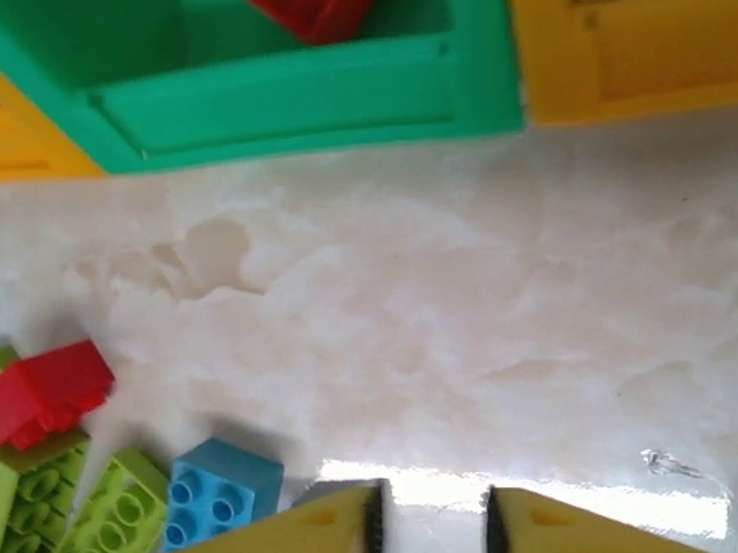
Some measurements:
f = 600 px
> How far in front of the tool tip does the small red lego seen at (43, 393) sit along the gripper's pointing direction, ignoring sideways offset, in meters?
0.097 m.
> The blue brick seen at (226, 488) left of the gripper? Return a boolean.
True
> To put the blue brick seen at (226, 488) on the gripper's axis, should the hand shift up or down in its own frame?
Down.
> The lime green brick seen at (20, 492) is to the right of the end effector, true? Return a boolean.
False
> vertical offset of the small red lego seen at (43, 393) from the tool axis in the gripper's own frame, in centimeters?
4.6 cm down.
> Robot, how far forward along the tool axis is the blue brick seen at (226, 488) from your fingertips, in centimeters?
8.0 cm.
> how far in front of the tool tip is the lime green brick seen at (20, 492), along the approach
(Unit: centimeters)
9.4 cm.
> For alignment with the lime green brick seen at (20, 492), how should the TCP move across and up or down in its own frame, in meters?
0.150 m to the left, 0.088 m down.
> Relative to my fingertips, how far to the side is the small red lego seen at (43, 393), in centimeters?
13.1 cm to the left.
